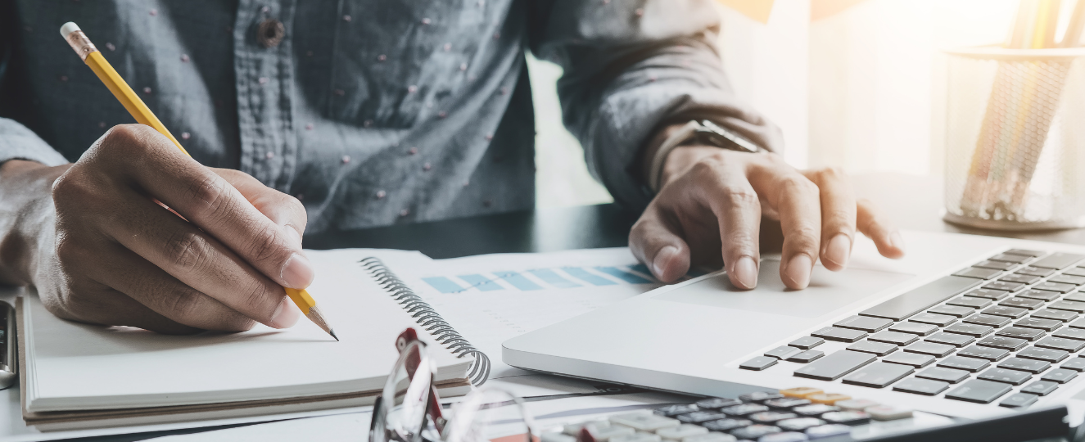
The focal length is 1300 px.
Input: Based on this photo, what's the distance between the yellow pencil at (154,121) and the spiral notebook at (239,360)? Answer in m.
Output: 0.124 m
